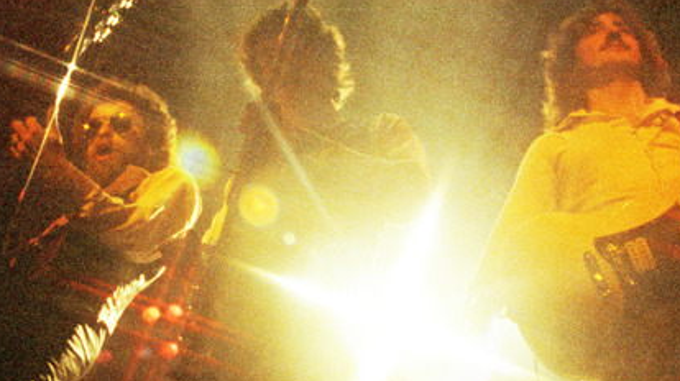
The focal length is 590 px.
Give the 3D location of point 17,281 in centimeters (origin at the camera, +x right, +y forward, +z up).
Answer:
(-112, 212, -32)

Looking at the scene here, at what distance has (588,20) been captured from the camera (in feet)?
8.32

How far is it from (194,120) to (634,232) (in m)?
2.76

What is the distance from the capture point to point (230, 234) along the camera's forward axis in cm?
218

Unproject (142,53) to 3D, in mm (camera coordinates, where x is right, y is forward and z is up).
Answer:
(-1225, 3782, 852)

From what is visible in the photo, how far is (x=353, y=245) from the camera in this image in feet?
7.02

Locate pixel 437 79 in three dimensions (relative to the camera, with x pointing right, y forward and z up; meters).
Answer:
(0.65, 3.91, 0.73)

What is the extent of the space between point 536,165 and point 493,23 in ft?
6.99

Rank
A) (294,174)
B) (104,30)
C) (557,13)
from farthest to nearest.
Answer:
(557,13) → (104,30) → (294,174)

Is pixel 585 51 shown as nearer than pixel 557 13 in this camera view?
Yes

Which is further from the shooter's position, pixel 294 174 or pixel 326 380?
pixel 294 174

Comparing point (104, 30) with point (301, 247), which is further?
point (104, 30)

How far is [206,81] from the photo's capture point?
12.6ft

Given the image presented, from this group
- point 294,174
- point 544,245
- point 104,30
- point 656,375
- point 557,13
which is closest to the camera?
point 656,375

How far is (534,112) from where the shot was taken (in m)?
3.90

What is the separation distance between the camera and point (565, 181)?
2.06 metres

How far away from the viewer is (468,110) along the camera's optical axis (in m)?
3.79

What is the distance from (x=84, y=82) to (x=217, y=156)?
86 cm

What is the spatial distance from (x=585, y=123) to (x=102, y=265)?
189 centimetres

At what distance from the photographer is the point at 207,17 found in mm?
4093

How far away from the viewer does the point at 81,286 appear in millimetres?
2126

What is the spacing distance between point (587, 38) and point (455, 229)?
135 centimetres

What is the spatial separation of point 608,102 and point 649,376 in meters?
1.10
